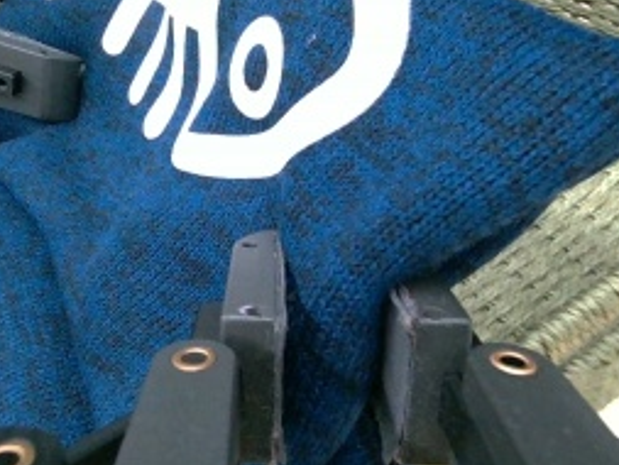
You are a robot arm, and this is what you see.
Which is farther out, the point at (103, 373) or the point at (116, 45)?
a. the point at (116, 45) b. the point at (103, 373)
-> a.
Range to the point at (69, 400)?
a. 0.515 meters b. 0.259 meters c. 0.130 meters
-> c.
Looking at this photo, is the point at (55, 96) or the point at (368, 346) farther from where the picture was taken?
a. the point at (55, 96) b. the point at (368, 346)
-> a.
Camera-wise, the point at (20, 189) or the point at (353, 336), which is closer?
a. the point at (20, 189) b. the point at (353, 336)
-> b.
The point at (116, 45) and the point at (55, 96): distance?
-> 0.028 meters
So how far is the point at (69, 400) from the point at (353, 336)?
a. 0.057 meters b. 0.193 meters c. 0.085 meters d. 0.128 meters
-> c.
